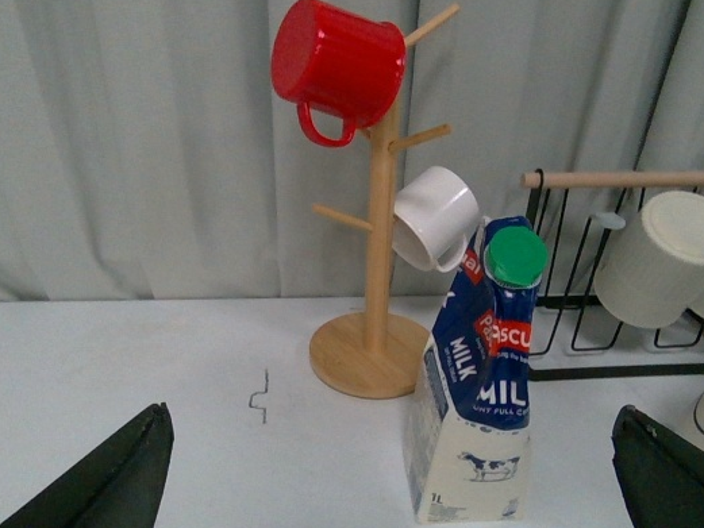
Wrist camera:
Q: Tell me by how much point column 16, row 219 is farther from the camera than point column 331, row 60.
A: 7.4 inches
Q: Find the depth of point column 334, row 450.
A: 16.4 inches
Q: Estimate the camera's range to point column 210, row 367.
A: 19.9 inches
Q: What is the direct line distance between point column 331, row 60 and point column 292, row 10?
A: 2.0 inches
